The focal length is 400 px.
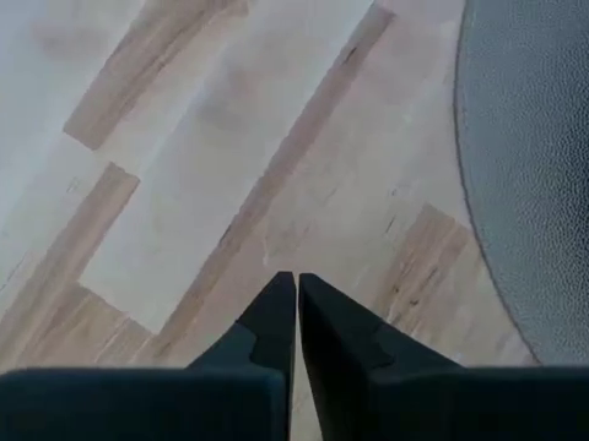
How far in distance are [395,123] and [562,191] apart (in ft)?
0.244

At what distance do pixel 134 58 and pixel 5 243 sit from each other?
10.0 cm

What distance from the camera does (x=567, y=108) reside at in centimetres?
17.6

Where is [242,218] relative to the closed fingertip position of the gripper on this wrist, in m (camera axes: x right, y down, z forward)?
(-0.025, -0.021, 0.059)

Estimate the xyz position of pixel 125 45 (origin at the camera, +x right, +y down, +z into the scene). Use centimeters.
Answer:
(-7.6, -7.9, 17.4)

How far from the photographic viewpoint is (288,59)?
0.175 meters

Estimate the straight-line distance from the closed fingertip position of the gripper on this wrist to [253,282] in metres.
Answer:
0.060

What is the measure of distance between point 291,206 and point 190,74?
0.074 m

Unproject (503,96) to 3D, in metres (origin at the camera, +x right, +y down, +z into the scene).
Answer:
(0.089, -0.053, 0.176)

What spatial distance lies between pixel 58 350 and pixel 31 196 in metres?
0.069

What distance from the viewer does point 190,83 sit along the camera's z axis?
0.568ft

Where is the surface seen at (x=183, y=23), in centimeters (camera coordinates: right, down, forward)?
(-5.0, -8.9, 17.5)

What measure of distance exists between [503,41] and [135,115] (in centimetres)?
16.3

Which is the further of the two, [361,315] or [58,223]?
[58,223]

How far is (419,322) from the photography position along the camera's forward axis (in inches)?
6.57

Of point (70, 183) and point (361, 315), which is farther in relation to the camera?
point (70, 183)

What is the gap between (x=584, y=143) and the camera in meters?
0.174

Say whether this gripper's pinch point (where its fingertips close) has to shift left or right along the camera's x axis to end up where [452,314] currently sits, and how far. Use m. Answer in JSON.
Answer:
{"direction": "right", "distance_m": 0.062}

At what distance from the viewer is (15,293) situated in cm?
16.4

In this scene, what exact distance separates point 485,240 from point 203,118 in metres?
0.130

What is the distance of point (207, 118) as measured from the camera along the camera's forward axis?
0.172 metres

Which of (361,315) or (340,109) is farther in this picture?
(340,109)

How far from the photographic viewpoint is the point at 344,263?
6.62 inches

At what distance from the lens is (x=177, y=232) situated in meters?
0.168

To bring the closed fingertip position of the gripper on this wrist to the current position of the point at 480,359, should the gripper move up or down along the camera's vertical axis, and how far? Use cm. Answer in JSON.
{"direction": "down", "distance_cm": 3.7}
